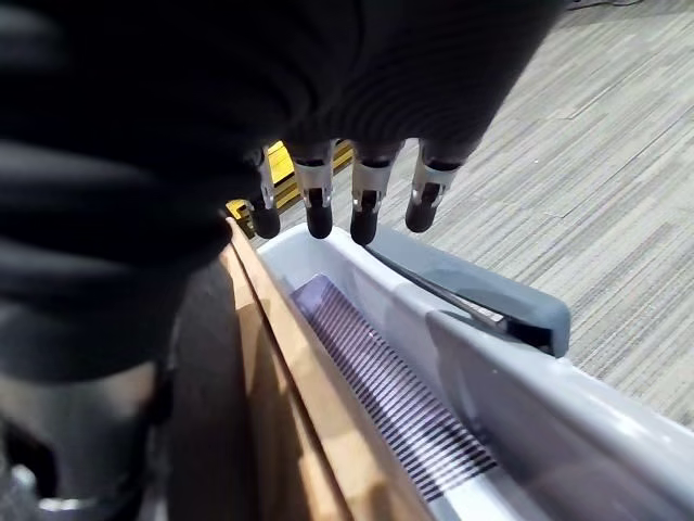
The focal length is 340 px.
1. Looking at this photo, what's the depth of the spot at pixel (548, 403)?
18.0 cm
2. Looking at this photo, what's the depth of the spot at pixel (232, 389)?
17.2 cm
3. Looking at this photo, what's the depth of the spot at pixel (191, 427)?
11.4 cm
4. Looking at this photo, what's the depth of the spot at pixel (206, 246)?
7.0 cm
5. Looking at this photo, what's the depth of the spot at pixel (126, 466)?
9.1 cm
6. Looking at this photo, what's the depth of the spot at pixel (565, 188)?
64.2 cm
